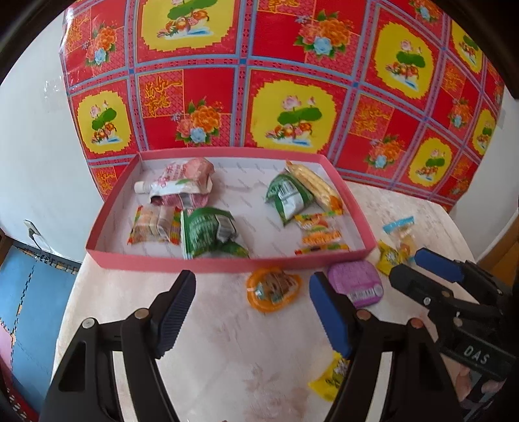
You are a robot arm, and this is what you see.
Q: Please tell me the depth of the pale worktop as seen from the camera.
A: 5.0 inches.
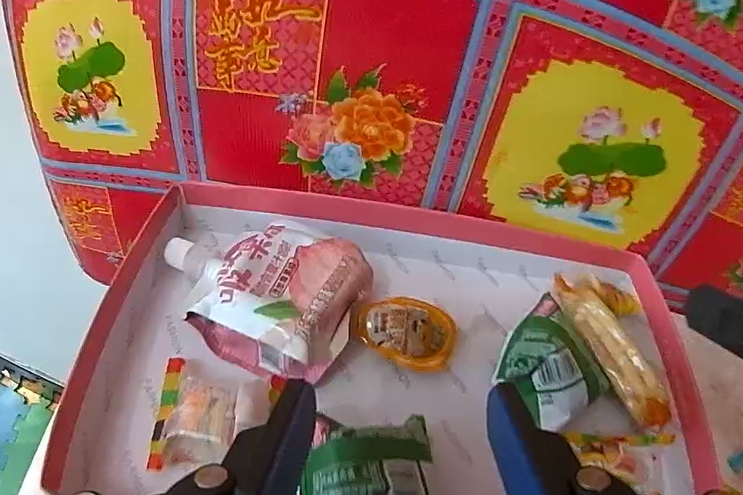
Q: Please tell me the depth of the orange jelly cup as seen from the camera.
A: 7.8 inches.
